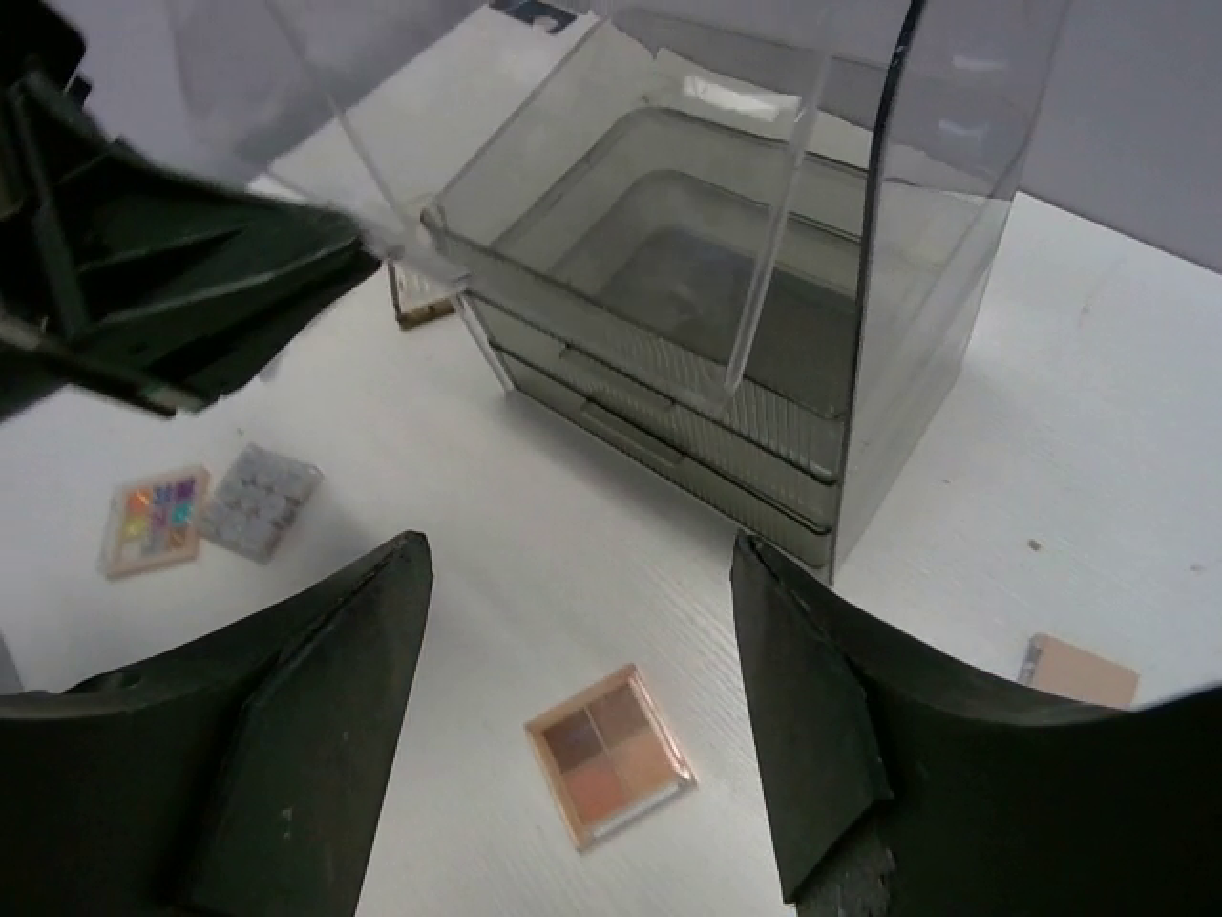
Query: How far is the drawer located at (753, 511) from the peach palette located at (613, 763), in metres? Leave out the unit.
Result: 0.149
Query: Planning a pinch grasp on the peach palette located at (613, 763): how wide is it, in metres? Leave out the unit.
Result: 0.065
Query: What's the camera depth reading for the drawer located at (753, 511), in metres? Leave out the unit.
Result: 0.399
